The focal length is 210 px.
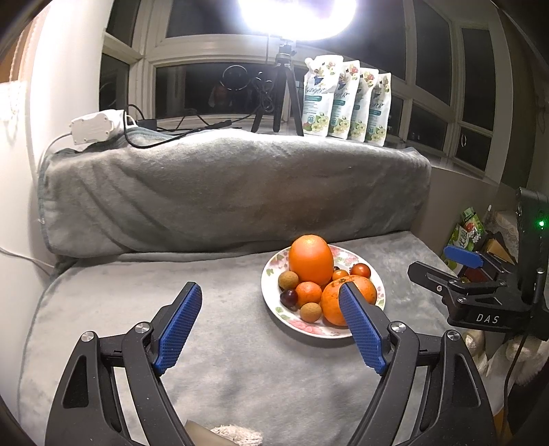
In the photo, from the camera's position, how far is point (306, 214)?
0.357m

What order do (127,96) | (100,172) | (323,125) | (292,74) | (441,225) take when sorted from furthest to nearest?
(127,96) > (441,225) > (323,125) > (292,74) > (100,172)

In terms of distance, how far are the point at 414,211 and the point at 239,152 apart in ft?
1.437

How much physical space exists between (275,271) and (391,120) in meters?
1.403

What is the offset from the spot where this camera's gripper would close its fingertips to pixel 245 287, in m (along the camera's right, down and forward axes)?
(-0.037, 0.053, 0.172)

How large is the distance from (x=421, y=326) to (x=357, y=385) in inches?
5.63

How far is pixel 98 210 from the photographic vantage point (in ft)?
0.862

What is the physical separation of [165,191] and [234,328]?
21.1 centimetres

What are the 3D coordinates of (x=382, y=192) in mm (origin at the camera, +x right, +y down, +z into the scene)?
(230, -74, 386)

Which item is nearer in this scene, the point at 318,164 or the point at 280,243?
the point at 318,164

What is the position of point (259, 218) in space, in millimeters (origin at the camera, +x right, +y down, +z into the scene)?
(-18, -16, 332)

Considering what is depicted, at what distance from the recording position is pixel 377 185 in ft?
1.228

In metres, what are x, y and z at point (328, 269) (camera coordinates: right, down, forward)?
(0.081, 0.057, 0.282)

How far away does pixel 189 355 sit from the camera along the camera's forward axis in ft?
0.661

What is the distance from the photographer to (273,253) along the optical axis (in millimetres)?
376

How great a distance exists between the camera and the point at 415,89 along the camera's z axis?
978 mm

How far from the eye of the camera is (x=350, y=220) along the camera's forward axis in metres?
0.400

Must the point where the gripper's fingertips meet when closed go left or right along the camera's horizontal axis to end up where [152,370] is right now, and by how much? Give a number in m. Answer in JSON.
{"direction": "left", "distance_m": 0.041}

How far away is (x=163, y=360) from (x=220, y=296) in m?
0.230

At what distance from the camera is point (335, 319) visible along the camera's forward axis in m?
0.219

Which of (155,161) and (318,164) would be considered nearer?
(155,161)

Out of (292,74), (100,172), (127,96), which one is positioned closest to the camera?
(100,172)

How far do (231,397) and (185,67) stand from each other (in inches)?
46.25

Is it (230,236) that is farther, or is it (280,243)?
(280,243)

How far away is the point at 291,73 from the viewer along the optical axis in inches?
12.95

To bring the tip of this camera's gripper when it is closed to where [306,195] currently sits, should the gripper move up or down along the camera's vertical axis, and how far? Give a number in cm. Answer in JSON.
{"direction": "up", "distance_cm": 8.8}

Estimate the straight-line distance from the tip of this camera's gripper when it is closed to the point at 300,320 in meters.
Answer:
0.138
